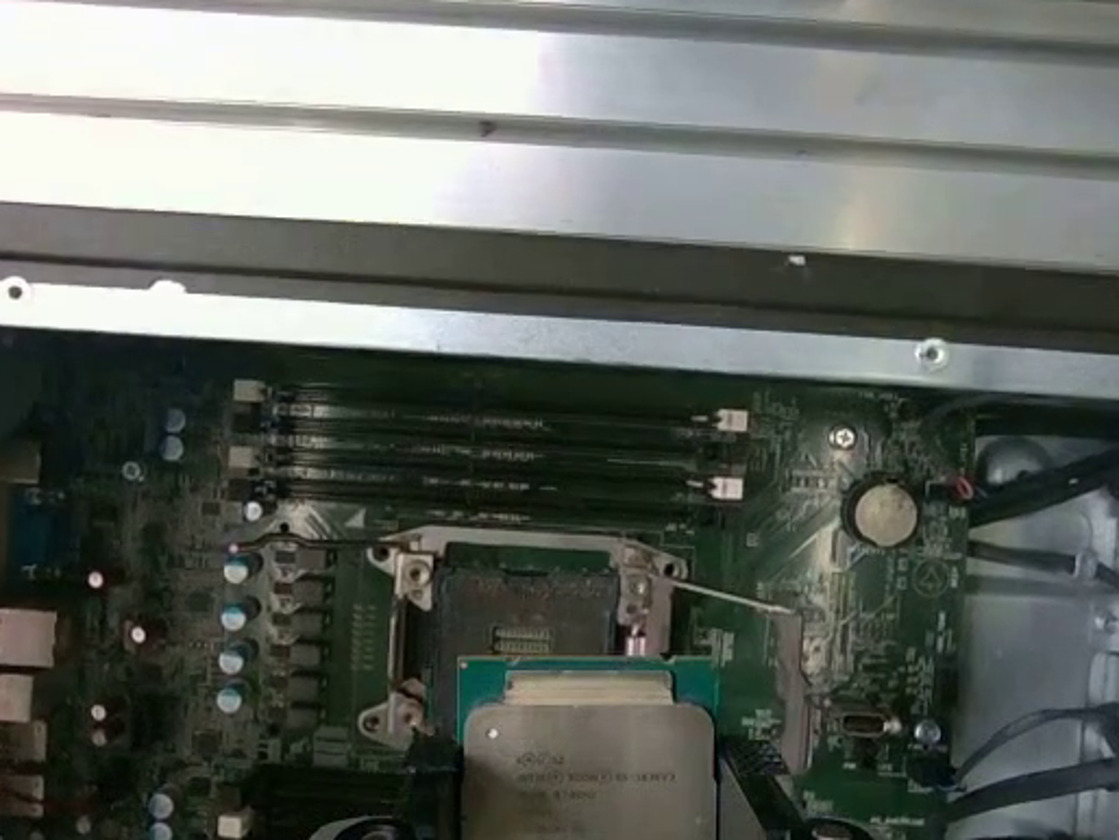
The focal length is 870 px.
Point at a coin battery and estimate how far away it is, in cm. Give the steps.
Position in the image: (884, 512)
Endpoints: (848, 494), (918, 529)
Span in pixels = √((918 − 848)² + (529 − 494)²) = 78 px
Physical span ≈ 2.5 cm
Distance from the camera = focal length × physical span ÷ span in pixels = 870 × 2.5 ÷ 78 = 27.9 cm
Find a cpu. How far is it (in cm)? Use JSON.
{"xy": [586, 806], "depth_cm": 14.9}
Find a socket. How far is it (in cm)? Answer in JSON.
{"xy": [527, 610], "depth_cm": 28.2}
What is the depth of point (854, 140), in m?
0.31
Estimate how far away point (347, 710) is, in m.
0.28
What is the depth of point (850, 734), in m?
0.27
